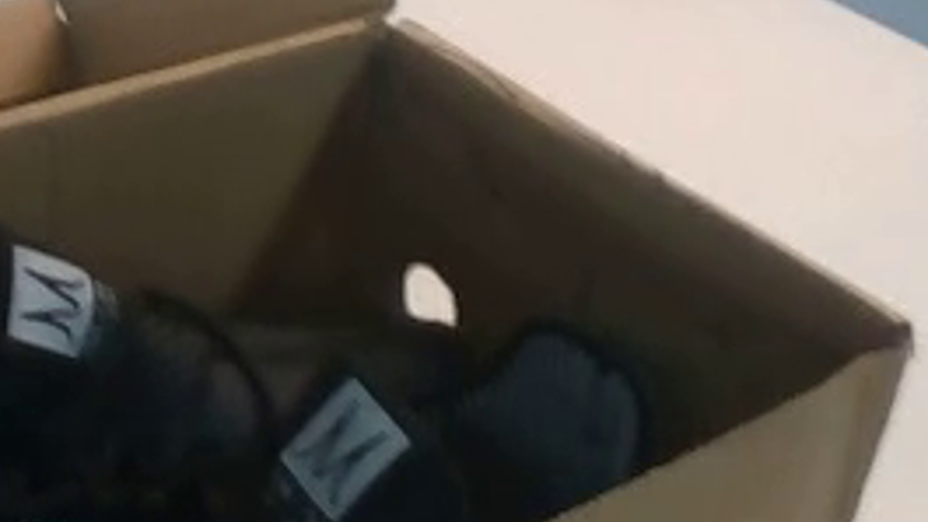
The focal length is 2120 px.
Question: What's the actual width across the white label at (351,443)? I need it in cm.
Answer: 2.9

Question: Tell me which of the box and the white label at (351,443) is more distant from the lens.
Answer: box

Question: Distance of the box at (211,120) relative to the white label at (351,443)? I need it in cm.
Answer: 17.2

